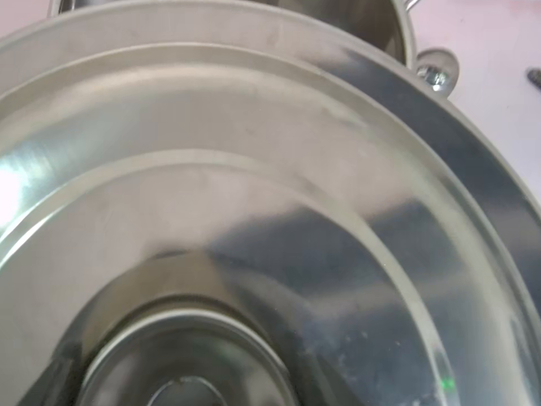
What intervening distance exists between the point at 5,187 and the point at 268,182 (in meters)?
0.098

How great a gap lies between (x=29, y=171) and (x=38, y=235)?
2.3 centimetres

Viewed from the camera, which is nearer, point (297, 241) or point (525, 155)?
point (297, 241)

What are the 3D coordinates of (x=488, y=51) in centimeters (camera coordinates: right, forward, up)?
(26.7, 53.9, 18.3)

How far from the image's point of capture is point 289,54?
14.9 cm

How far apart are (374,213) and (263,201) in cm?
4.1

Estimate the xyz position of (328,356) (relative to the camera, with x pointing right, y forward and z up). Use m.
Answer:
(0.017, 0.136, -0.046)

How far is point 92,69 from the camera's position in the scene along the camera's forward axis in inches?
5.21

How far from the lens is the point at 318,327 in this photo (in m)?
0.138

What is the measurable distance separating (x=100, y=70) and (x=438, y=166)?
0.132 metres

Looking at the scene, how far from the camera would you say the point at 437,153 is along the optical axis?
0.158 metres

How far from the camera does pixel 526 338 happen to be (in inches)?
6.09

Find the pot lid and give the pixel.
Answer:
[181, 184]

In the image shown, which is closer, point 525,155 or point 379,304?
point 379,304

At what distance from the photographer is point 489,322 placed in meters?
0.154

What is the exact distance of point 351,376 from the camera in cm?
13.7

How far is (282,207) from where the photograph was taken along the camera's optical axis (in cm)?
14.0

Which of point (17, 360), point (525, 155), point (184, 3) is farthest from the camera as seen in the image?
point (525, 155)
